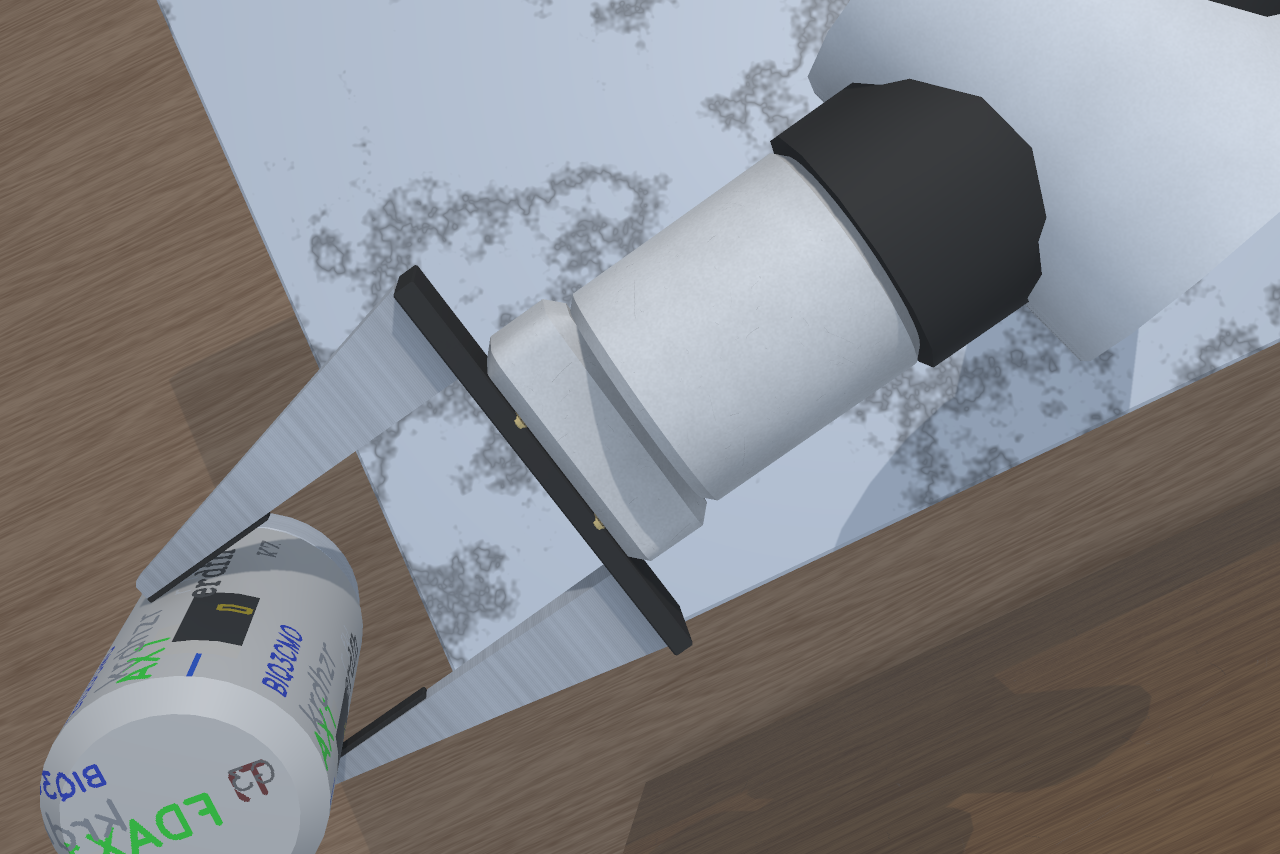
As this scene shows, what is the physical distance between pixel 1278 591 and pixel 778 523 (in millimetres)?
382

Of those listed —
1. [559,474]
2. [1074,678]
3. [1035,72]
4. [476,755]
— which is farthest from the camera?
[476,755]

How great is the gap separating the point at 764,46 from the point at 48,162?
98.2 centimetres

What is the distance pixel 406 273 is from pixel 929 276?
0.421 ft

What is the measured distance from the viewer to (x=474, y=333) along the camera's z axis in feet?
2.31

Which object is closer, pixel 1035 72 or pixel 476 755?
pixel 1035 72

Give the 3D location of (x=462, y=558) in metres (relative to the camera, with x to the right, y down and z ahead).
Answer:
(-0.098, 0.073, 0.693)

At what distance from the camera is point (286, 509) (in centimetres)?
131.9

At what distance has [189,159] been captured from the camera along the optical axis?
1.36m

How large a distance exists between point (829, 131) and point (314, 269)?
47.8 centimetres

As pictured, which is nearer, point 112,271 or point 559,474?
point 559,474

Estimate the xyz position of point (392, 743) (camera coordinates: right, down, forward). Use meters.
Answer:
(-0.068, 0.087, 0.342)

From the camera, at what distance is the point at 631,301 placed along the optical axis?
29.8cm

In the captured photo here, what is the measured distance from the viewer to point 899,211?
28.4 cm

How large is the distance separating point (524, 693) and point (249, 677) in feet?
0.27

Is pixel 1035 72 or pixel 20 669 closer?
pixel 1035 72

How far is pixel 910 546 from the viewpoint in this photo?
1.27 metres

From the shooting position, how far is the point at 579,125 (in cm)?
71.1

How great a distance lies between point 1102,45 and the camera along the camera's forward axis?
269mm

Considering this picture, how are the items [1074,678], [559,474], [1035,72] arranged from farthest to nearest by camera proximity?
[1074,678], [559,474], [1035,72]

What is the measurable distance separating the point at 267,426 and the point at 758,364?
3.675 ft

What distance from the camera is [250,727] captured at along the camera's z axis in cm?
27.7

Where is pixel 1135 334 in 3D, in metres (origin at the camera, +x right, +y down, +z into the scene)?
(0.269, -0.050, 0.680)
